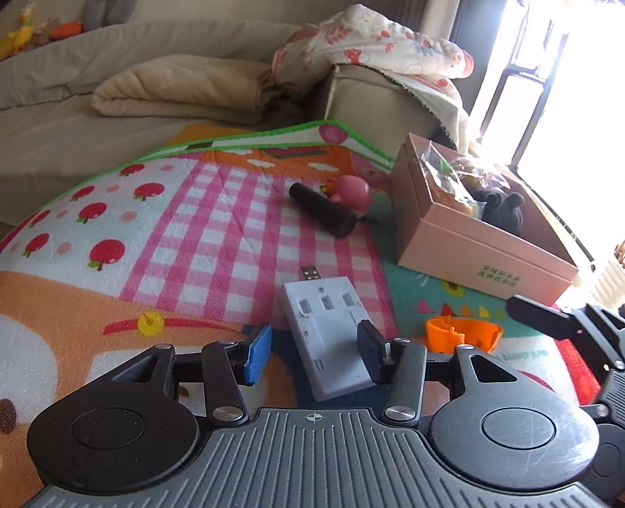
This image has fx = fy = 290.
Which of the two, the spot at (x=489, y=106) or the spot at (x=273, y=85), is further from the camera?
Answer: the spot at (x=489, y=106)
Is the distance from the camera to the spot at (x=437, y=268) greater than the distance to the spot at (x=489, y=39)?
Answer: nope
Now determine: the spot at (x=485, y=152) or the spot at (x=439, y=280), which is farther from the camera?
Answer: the spot at (x=485, y=152)
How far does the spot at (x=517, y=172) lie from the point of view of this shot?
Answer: approximately 215.2 cm
